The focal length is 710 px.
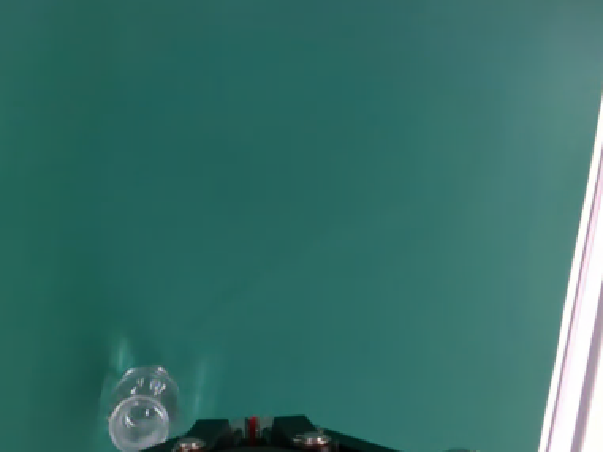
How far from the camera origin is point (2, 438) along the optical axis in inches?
18.41

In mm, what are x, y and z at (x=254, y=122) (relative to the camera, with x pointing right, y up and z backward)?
(-33, 73, -502)

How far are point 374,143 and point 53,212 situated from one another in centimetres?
22.9

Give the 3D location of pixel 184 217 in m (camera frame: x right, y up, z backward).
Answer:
(-0.081, 0.006, -0.492)

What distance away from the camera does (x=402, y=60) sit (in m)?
0.52

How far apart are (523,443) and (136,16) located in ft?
1.34

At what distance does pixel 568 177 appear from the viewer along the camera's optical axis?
0.54m

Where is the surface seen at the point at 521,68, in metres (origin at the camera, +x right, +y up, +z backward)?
(0.159, 0.114, -0.533)

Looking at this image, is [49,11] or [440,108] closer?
[49,11]

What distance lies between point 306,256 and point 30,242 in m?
0.19

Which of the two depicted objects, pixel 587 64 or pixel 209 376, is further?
pixel 587 64

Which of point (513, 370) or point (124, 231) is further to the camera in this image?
point (513, 370)

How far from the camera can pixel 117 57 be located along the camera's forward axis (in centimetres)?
48.9

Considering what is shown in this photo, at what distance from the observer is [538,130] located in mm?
534

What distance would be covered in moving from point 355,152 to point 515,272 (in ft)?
0.48

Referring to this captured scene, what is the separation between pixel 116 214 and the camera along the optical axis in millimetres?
485

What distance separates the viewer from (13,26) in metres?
0.48

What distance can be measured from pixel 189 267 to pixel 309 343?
0.328 ft

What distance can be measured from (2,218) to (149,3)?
179 millimetres

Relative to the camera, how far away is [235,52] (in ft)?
1.65

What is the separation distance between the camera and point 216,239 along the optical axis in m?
0.49
